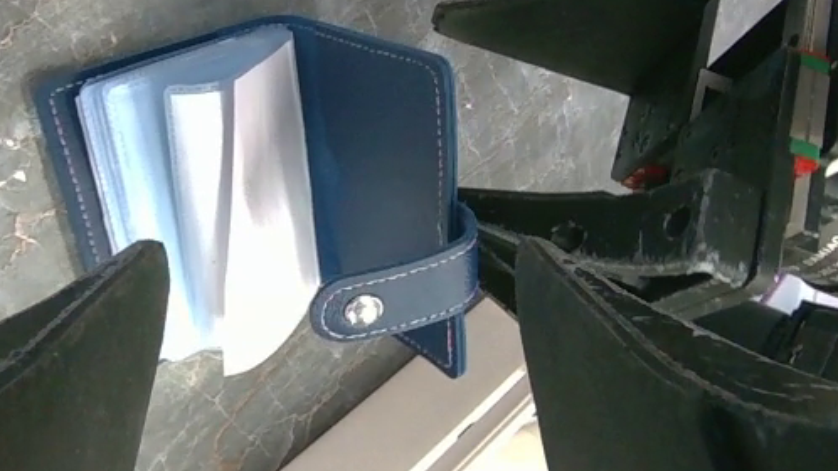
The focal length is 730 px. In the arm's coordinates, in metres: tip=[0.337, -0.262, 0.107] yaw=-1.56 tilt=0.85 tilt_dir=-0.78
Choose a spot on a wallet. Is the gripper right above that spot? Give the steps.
Wallet: pixel (382, 222)
Going straight down, the gripper lands at: (188, 173)
Error right in the picture ≈ 0.048 m
Error up in the picture ≈ -0.019 m
Picture right, in the arm's axes = (cos(yaw), sin(yaw)) = (cos(-1.56), sin(-1.56)) = (0.011, -1.000)
Picture up, in the arm's axes = (-sin(yaw), cos(yaw)) = (1.000, 0.011)
Move = error right * picture right + error up * picture up = 0.048 * (0.011, -1.000) + (-0.019) * (1.000, 0.011) = (-0.018, -0.048) m
Target = tip + move = (0.337, -0.262) + (-0.018, -0.048) = (0.319, -0.310) m
Length of the move = sqrt((-0.018)^2 + (-0.048)^2) = 0.051 m
Lined up (within 0.02 m)? 0.051 >= 0.02, so no
